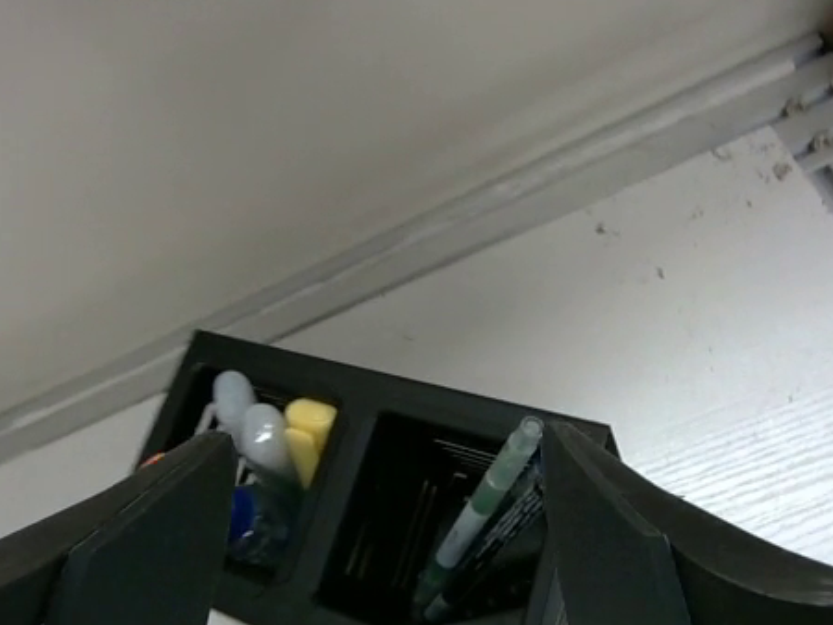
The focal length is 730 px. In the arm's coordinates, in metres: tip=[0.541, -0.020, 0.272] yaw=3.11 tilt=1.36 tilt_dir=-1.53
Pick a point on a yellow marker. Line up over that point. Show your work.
Yellow marker: pixel (308, 415)
Where the gripper would land: (569, 607)
Error right in the picture ≈ -0.076 m
Error up in the picture ≈ 0.061 m
Picture right, in the arm's axes = (cos(yaw), sin(yaw)) = (cos(3.11), sin(3.11)) = (-1.000, 0.032)
Picture up, in the arm's axes = (-sin(yaw), cos(yaw)) = (-0.032, -1.000)
Move = error right × picture right + error up × picture up = -0.076 × (-1.000, 0.032) + 0.061 × (-0.032, -1.000) = (0.074, -0.063) m
Target = tip + move = (0.541, -0.020) + (0.074, -0.063) = (0.615, -0.083) m
Distance to move = √(0.074² + (-0.063)²) = 0.097 m
Lined up already (within 0.02 m)? 0.097 ≥ 0.02, so no
